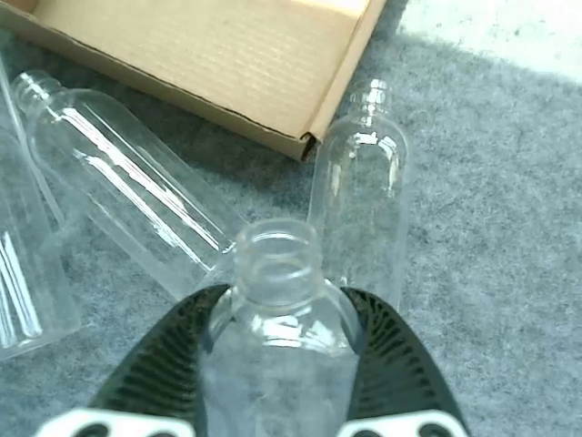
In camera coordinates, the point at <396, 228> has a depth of 20cm.
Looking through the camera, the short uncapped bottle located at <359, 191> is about 20cm away.
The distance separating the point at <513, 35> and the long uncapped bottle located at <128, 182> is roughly 20cm.
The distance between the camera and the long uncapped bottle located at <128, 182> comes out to 19cm.
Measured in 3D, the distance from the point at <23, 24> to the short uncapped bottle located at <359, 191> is 16cm.
